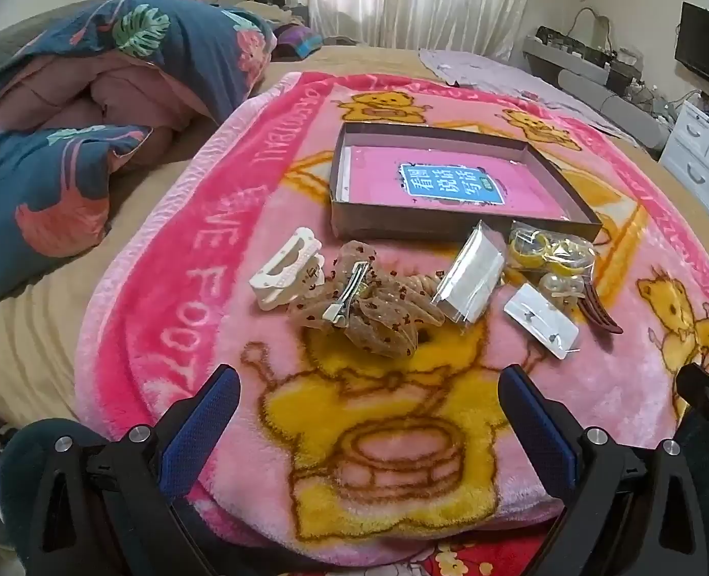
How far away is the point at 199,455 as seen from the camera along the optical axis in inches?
2.98

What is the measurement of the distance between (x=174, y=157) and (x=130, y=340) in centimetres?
41.4

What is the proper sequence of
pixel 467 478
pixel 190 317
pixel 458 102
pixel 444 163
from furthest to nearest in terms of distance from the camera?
1. pixel 458 102
2. pixel 444 163
3. pixel 190 317
4. pixel 467 478

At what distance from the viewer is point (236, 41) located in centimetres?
41.9

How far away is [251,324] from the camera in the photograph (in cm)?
22.9

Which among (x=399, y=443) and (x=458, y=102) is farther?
(x=458, y=102)

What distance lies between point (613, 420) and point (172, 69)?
698 mm

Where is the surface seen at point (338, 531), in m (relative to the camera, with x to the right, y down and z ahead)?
(-0.012, 0.159, 0.160)

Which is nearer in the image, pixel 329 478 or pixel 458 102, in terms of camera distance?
pixel 329 478

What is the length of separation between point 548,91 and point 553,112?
17.61 inches

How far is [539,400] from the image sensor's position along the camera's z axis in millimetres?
82

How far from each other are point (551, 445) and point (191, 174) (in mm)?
467

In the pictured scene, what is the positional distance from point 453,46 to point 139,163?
112.14 inches

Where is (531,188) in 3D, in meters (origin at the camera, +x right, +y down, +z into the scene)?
(0.251, -0.142, 0.380)

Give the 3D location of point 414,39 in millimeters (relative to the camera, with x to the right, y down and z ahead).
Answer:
(498, -2152, 2057)

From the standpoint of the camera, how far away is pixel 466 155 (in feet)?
1.41

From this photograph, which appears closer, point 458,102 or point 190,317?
point 190,317

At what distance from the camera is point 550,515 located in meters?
0.18

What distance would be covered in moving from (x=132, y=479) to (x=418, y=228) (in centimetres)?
27.7

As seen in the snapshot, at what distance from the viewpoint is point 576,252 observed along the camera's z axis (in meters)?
0.22

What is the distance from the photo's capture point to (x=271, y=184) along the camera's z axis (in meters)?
0.37

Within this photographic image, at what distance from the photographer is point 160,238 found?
0.29 meters

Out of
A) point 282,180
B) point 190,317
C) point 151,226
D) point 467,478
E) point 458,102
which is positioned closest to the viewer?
point 467,478
